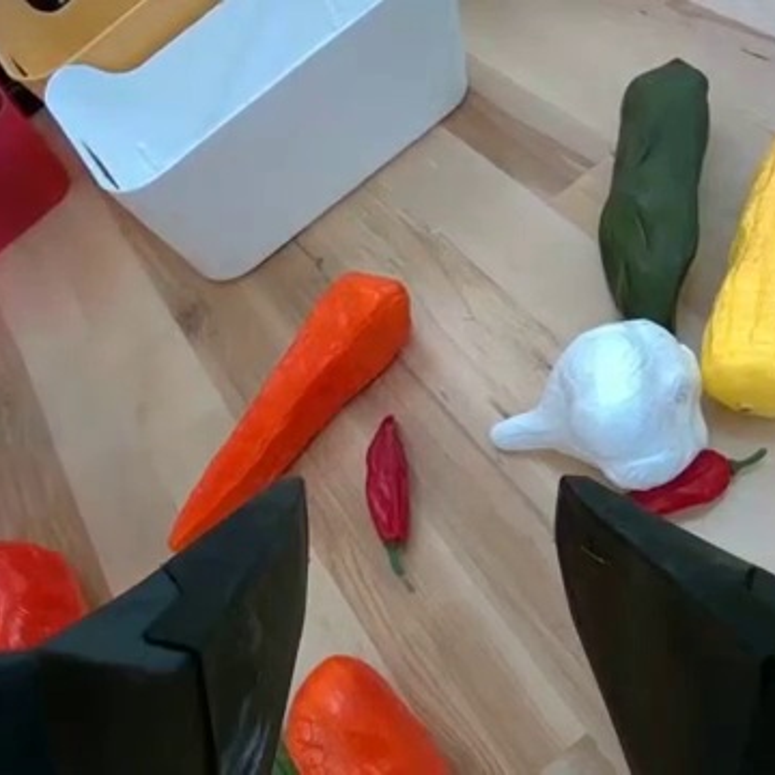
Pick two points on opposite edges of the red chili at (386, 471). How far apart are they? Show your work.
Real size ≈ 5.8 cm
Endpoints: (384, 418), (391, 565)
Apparent size = √((391 − 384)² + (565 − 418)²) = 147 px
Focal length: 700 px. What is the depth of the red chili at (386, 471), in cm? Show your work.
Depth = focal length × real size ÷ apparent size = 700 × 5.8 ÷ 147 = 27.6 cm
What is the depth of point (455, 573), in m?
0.26
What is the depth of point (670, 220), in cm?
26.6
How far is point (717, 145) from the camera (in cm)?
30.6
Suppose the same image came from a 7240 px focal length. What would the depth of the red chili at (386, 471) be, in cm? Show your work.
Depth = focal length × real size ÷ apparent size = 7240 × 5.8 ÷ 147 = 285.7 cm
